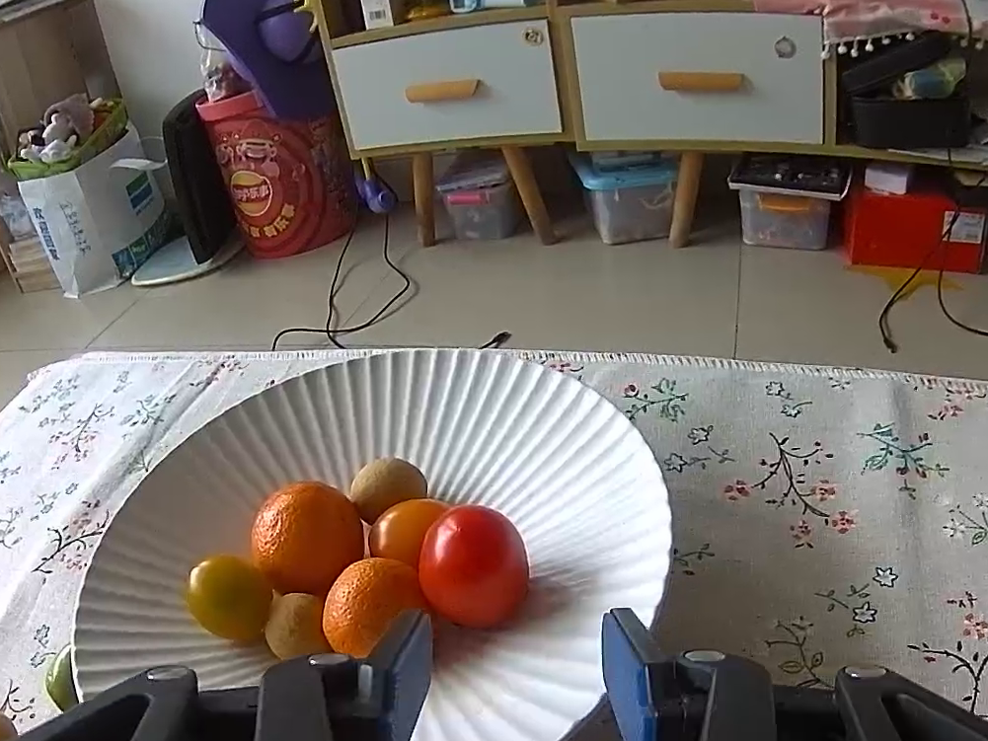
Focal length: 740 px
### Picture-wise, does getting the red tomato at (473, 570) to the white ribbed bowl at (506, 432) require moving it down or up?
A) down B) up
B

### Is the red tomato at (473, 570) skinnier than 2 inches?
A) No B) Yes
B

